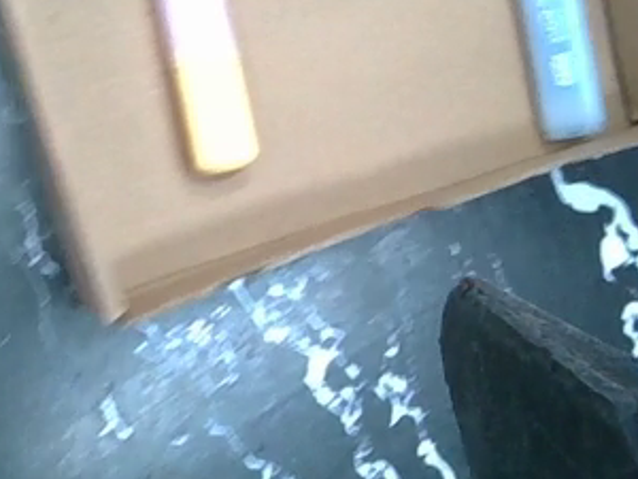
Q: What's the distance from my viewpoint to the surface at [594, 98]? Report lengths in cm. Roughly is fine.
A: 39
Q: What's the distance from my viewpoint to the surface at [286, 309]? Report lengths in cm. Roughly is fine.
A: 36
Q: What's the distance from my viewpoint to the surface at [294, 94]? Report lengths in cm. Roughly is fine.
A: 36
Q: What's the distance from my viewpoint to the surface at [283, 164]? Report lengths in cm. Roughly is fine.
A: 35
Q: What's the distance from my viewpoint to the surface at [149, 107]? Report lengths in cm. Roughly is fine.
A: 34
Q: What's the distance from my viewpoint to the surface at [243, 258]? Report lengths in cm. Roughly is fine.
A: 34
